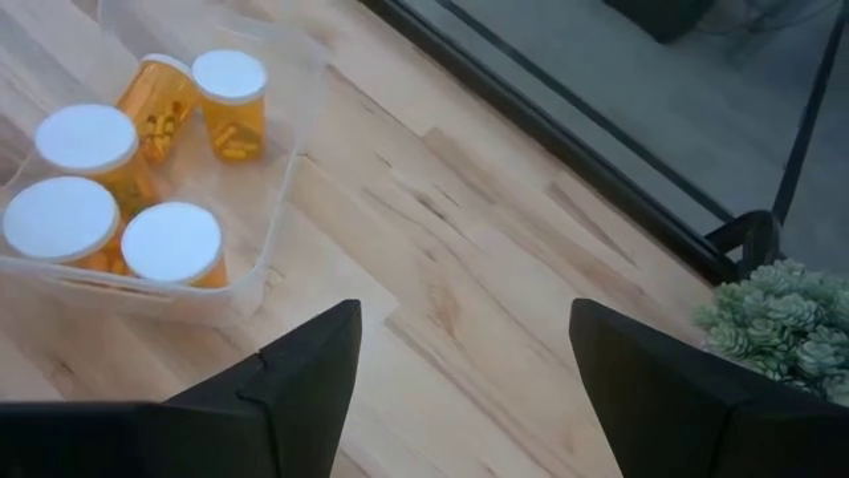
Prompt: If the pill bottle seen at (x=228, y=73) were exchanged with the white cap seen at (x=60, y=218), would the pill bottle seen at (x=228, y=73) have to travel leftward in the camera's view?
A. no B. yes
Response: B

Prompt: After a 90-degree clockwise rotation of the image, is the white cap seen at (x=60, y=218) positioned above or below the pill bottle seen at (x=228, y=73)?
A. above B. below
Response: A

Prompt: A scanner reads this picture one horizontal line at a time, beginning with the top line. Which of the pill bottle seen at (x=228, y=73) or the white cap seen at (x=60, y=218) does it reach first?
A. the white cap B. the pill bottle
Response: B

